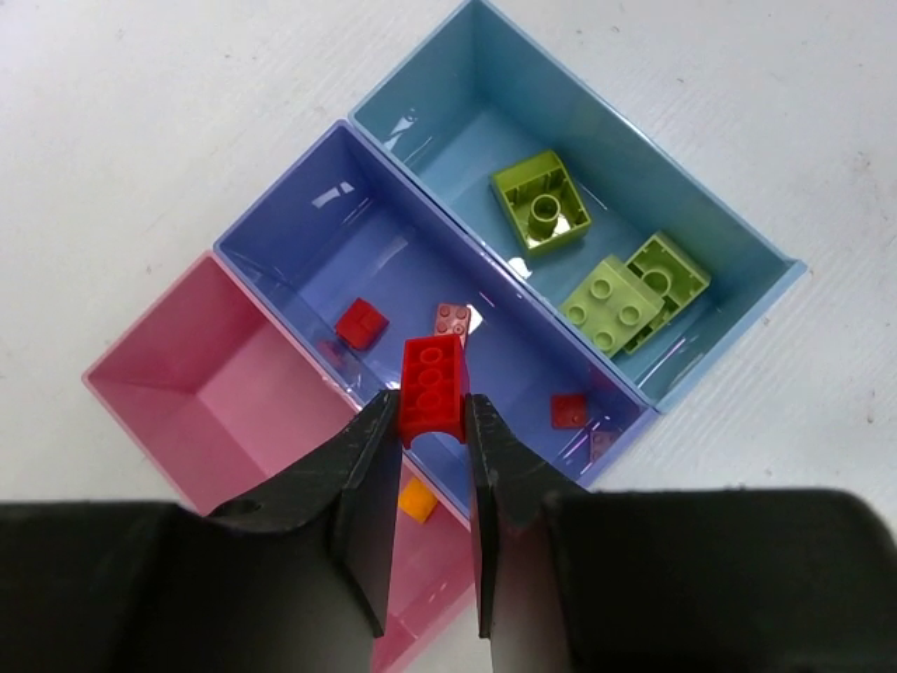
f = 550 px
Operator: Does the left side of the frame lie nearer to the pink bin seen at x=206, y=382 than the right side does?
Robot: Yes.
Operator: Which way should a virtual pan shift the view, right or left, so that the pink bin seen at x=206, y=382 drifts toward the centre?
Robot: Left.
